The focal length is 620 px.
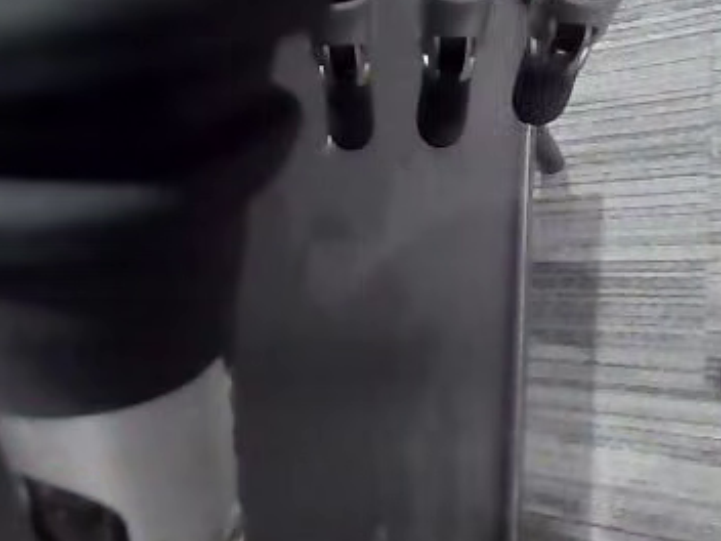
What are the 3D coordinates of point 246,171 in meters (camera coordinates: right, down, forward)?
(-0.011, -0.010, 0.061)

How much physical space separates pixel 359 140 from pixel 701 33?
56.7 centimetres

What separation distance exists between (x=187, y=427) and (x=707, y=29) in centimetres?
67.9

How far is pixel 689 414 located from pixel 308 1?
0.610 metres

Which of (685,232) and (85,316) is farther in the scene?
(685,232)

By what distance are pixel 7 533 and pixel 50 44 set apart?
85 millimetres

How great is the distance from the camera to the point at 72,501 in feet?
0.227

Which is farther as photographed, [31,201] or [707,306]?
[707,306]

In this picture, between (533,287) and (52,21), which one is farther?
(533,287)

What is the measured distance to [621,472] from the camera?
0.586m

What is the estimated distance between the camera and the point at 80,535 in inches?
2.91

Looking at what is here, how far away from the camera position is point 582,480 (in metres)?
0.605

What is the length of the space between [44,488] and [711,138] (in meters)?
0.644

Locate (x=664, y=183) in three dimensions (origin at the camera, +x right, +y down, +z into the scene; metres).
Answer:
(0.293, -0.084, 0.601)

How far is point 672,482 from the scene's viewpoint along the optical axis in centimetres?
56.3

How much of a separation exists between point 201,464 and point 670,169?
623 millimetres

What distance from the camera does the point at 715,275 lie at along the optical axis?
0.569m

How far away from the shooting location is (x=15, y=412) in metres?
0.061

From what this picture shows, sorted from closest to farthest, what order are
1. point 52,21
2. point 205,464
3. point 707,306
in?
point 52,21 < point 205,464 < point 707,306

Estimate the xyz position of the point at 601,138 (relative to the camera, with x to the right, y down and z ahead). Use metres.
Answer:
(0.246, -0.135, 0.637)

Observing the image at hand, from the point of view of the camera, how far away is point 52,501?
2.75 inches

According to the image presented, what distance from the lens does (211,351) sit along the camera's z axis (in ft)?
0.239

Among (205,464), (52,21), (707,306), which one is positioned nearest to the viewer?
(52,21)
